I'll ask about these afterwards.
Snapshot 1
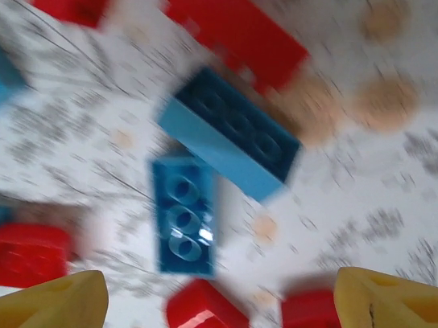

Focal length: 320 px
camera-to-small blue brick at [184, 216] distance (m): 0.159
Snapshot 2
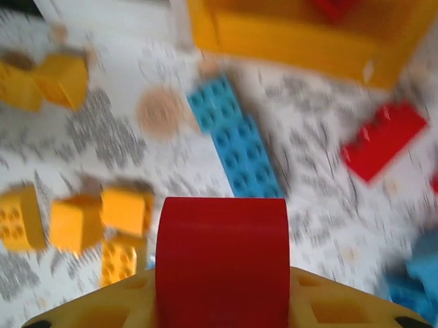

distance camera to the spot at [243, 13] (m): 0.216
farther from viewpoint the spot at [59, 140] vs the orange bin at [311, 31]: spot at [59, 140]
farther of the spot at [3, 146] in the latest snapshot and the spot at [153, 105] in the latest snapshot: spot at [3, 146] in the latest snapshot
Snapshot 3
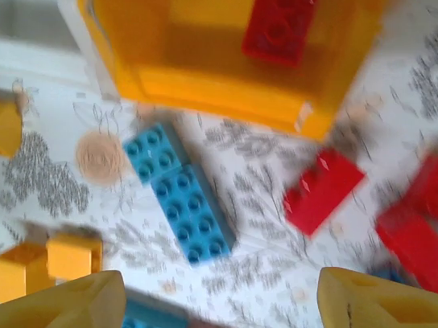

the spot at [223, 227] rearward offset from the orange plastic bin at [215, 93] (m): 0.044
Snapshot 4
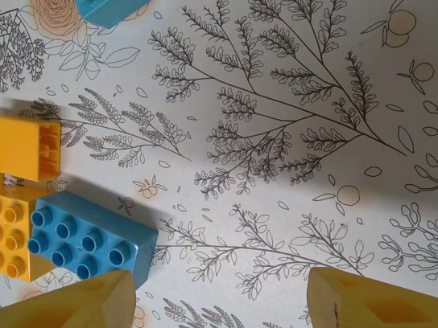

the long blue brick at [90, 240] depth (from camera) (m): 0.154
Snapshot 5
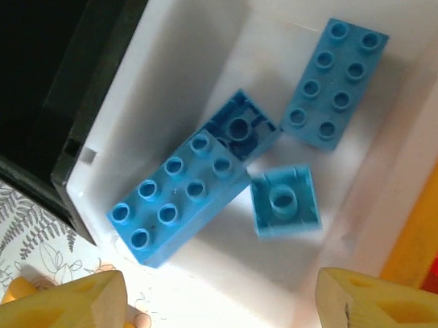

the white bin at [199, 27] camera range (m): 0.158
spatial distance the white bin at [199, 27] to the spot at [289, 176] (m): 0.088
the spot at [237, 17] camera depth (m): 0.183
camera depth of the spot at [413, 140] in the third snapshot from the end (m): 0.186
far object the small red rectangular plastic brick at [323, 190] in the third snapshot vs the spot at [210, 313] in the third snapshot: spot at [210, 313] in the third snapshot
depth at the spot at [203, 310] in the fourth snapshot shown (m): 0.163
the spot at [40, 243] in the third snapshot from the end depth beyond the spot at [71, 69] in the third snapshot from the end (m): 0.079
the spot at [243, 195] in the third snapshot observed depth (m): 0.215
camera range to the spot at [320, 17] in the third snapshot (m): 0.182
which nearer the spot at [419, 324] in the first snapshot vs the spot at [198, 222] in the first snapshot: spot at [419, 324] in the first snapshot
